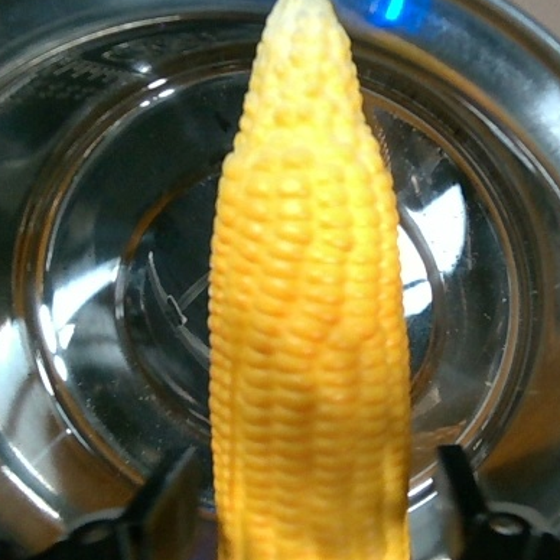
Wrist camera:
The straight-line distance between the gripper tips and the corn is 60 millimetres.
